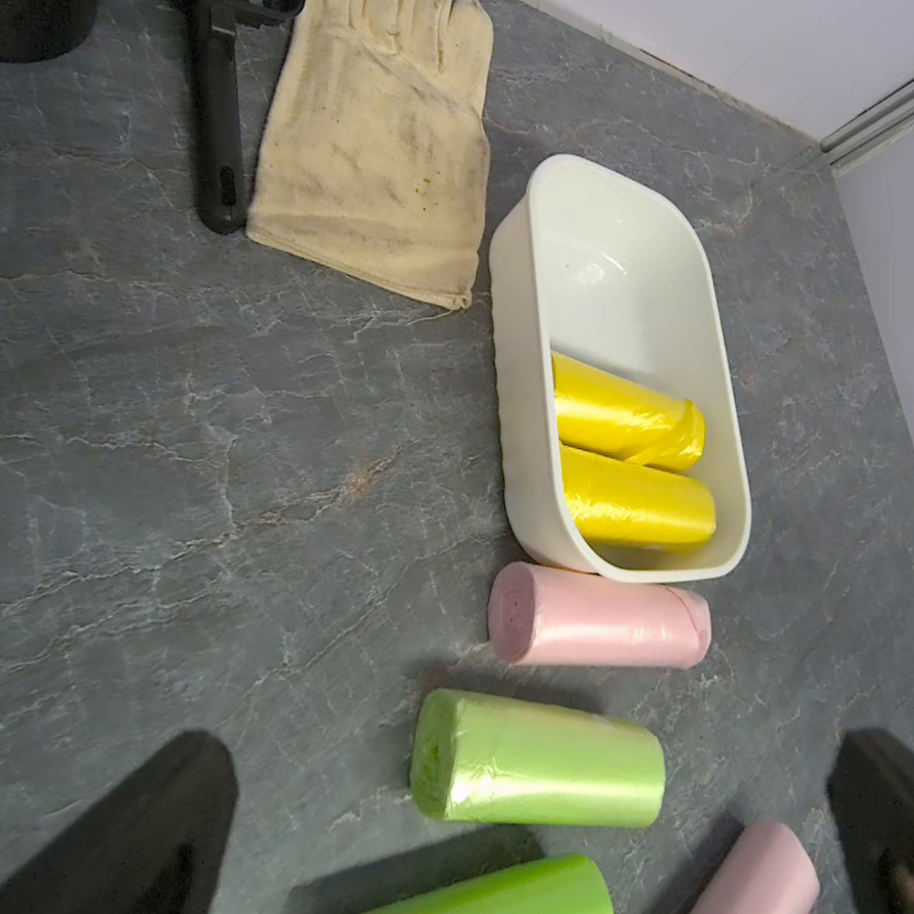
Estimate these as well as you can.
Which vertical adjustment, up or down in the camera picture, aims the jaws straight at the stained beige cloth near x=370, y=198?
Seen from the hand camera, aiming at the stained beige cloth near x=370, y=198 calls for a shift up.
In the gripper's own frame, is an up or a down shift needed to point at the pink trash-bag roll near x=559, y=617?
For pointing at the pink trash-bag roll near x=559, y=617, the required vertical shift in gripper coordinates is down.
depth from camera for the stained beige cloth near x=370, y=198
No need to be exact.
The stained beige cloth near x=370, y=198 lies at roughly 15 inches from the camera.
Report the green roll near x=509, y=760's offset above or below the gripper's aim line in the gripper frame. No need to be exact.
For the arm to point straight at the green roll near x=509, y=760, its up/down shift in the tool frame is 7 inches down.
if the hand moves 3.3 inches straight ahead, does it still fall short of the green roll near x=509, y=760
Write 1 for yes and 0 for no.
1
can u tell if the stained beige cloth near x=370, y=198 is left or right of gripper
Aligning the TCP with the stained beige cloth near x=370, y=198 requires a shift to the left.
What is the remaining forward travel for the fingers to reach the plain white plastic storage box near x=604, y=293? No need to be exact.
The forward offset of the plain white plastic storage box near x=604, y=293 from the gripper's fingertips along the gripper's axis is 16 inches.
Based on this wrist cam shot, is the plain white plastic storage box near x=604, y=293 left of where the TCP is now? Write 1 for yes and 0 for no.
0
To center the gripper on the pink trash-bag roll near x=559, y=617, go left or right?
Relative to the gripper, the pink trash-bag roll near x=559, y=617 is on the right.
